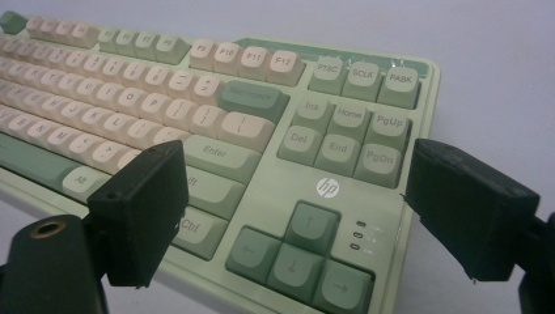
How far is it from the keyboard near (327, 189) over to point (486, 275)? Reply in plain English. -> About 6.7cm apart.
How far is it from point (369, 161) over to point (382, 134)? Reply in plain English. -> About 1.5cm apart.
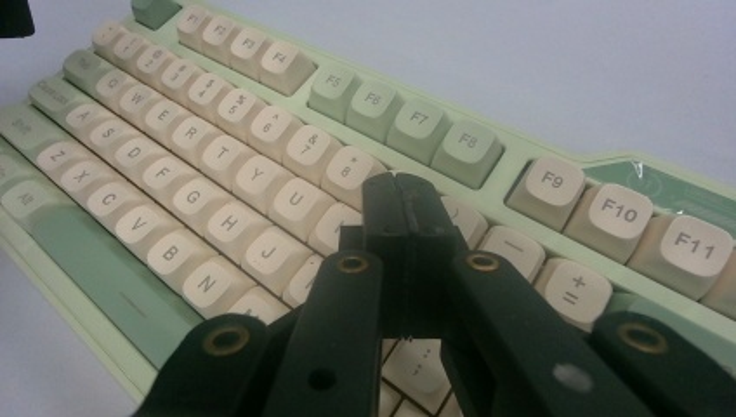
How far is it from the keyboard near (217, 148) over to point (592, 252)? Reply in plain English. -> About 13.0cm apart.
How far is it from point (471, 61) over to point (341, 145)? Reply in plain English. -> About 10.4cm apart.
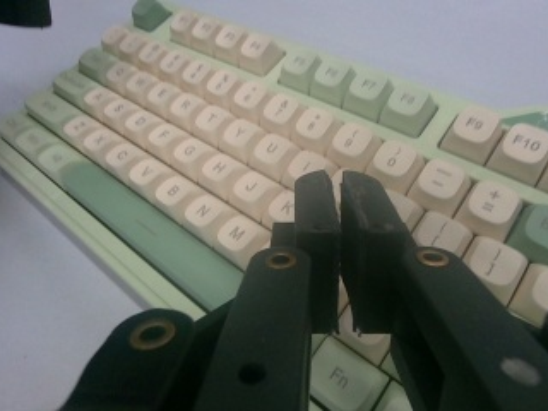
How far is it from point (214, 136) over to point (119, 197)? Reply in plain English. -> About 4.9cm apart.
How far is it from point (276, 100) over to point (57, 120)? Reply in plain English. -> About 11.8cm apart.
